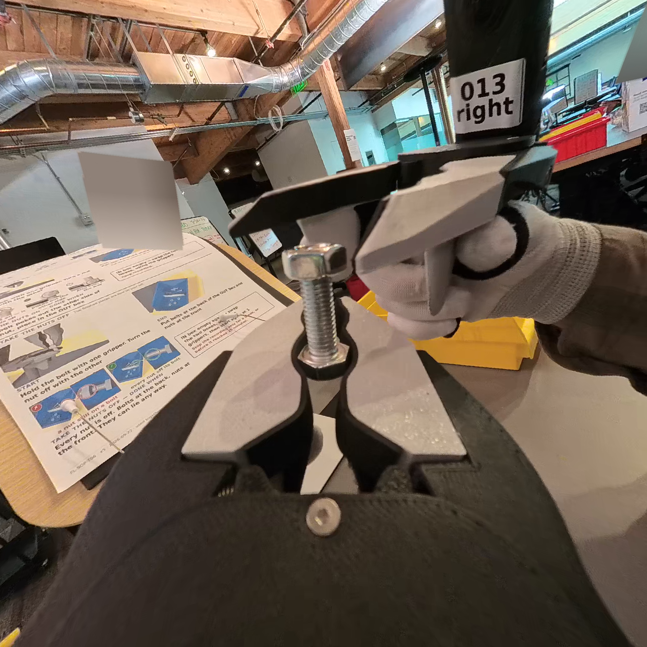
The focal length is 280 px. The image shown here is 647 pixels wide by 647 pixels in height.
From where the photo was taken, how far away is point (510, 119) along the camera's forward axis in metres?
0.152

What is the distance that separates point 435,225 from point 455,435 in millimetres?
59

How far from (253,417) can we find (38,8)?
14.064 feet

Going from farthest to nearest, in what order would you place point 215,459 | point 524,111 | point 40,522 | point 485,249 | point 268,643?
point 40,522 > point 524,111 > point 485,249 > point 215,459 > point 268,643

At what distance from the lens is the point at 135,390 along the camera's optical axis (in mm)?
281

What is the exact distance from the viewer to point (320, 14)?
3.549 metres

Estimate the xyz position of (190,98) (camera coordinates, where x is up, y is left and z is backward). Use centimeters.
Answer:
(247.5, 145.7, -306.4)

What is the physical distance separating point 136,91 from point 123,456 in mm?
3839

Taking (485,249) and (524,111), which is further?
(524,111)

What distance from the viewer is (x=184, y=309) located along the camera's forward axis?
356 mm

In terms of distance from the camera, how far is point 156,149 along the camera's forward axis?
4.165m

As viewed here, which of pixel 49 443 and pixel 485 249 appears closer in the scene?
pixel 485 249

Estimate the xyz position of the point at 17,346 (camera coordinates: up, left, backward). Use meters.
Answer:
(-0.024, 0.311, -0.283)

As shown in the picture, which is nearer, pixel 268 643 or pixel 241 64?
pixel 268 643

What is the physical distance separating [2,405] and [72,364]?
0.056 m

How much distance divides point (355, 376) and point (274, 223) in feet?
0.299

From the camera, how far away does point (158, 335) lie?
32.5 cm

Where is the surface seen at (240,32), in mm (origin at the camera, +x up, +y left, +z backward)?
(3255, 921, -3123)

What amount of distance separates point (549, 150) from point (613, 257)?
10.9cm

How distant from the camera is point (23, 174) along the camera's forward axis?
3184 mm

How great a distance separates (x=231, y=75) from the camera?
316.6cm

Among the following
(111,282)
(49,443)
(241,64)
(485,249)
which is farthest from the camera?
(241,64)

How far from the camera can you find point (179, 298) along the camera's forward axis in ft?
1.195
